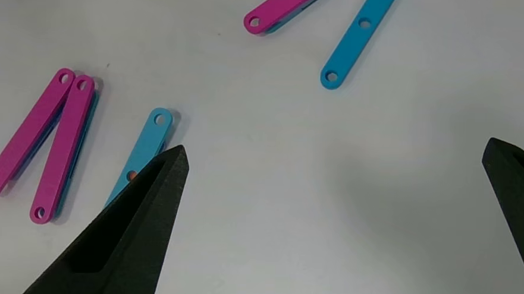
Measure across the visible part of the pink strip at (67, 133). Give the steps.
True size ≈ 12.8 cm
Edges: (38, 223), (87, 76)
Size in the image = √((87 - 38)² + (223 - 76)²) = 155 px
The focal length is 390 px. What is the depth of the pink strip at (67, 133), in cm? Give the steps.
Depth = focal length × true size / size in the image = 390 × 12.8 / 155 = 32.2 cm
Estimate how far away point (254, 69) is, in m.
0.317
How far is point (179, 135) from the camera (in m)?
0.316
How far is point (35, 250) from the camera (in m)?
0.319
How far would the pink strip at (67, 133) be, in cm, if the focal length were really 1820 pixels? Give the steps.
Depth = focal length × true size / size in the image = 1820 × 12.8 / 155 = 150.3 cm
